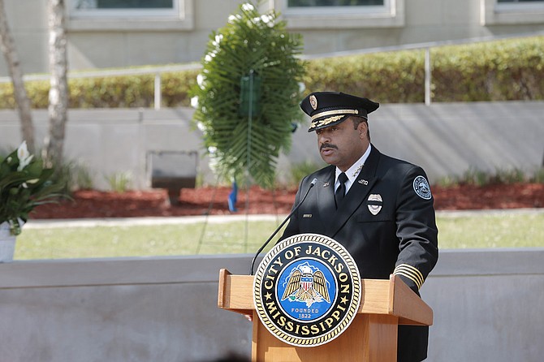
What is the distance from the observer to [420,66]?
27586 mm

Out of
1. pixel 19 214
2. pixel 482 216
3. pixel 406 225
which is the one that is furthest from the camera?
pixel 482 216

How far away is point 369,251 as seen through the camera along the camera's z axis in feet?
22.3

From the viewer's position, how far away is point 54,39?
23.6 meters

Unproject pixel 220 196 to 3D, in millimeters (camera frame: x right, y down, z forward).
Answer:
(-746, 229, 24324)

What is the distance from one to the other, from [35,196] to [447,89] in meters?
18.0

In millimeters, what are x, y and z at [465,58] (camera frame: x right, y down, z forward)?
(3190, -2027, 27693)

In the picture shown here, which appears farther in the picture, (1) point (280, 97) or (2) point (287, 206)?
(2) point (287, 206)

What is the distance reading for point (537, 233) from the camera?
17756mm

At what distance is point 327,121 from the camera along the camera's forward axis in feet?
21.8

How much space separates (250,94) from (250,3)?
898 millimetres

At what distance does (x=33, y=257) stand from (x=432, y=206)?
31.7 ft

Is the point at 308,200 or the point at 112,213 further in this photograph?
the point at 112,213

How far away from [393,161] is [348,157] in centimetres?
32

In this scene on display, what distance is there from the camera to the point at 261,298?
5833 millimetres

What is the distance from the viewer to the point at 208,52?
15.3m

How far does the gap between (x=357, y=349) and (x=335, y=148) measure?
3.83 ft

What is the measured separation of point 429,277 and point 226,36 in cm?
568

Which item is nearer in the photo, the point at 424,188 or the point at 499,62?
the point at 424,188

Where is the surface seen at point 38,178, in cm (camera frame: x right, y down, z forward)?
(-143, -2, 1033)

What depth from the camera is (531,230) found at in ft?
59.7

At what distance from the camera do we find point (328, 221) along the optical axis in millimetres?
6954

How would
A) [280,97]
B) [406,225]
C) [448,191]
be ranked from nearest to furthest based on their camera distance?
[406,225] → [280,97] → [448,191]
